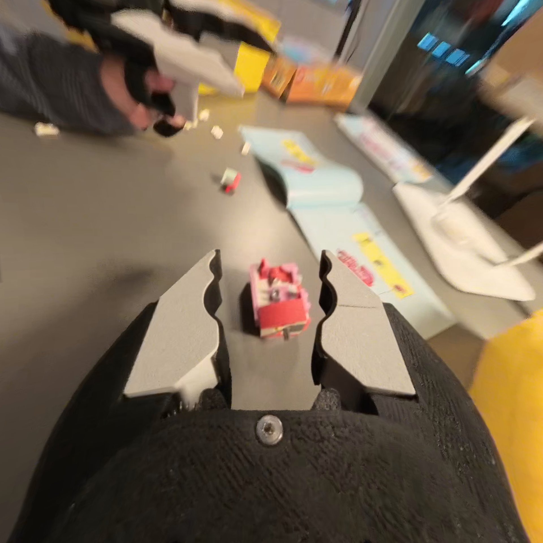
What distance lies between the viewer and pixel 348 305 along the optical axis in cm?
9.0

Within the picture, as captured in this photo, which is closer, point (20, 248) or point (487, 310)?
point (20, 248)

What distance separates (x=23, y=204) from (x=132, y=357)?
0.211 metres

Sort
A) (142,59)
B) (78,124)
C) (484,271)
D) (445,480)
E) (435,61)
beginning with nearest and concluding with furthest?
(445,480)
(142,59)
(78,124)
(484,271)
(435,61)

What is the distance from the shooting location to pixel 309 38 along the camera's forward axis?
265.4 centimetres

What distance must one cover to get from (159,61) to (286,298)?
0.629 ft

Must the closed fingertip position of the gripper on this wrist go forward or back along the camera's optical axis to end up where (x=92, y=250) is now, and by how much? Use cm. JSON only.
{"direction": "forward", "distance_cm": 2.6}

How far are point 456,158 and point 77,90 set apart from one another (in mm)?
4370

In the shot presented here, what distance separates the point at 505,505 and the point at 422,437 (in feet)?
0.048

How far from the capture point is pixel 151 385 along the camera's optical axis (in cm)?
6.3

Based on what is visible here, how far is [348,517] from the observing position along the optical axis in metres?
0.039

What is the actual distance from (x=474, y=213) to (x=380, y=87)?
3.848 metres

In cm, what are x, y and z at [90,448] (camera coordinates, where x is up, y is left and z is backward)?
(-3.9, 4.0, -5.1)

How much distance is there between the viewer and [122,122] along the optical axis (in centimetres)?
23.5

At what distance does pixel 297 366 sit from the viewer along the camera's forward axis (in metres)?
0.173

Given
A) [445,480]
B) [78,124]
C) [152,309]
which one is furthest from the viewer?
[78,124]

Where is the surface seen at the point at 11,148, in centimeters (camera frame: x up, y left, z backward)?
(11.5, 24.3, -21.3)

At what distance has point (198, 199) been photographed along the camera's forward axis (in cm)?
24.6

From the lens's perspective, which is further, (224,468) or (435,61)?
(435,61)

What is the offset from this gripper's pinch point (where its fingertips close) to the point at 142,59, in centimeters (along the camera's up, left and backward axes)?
(13.9, 9.3, -1.1)

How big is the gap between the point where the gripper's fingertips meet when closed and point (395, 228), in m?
0.259

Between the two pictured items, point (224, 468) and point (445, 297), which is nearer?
point (224, 468)

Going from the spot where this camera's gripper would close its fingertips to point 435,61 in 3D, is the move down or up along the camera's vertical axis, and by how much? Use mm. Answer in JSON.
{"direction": "up", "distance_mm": 2620}

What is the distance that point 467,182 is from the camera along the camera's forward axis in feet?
1.224

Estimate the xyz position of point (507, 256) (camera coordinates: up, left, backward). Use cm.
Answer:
(2.5, -39.8, -38.5)

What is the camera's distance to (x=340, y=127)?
505 mm

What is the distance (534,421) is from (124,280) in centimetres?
27.1
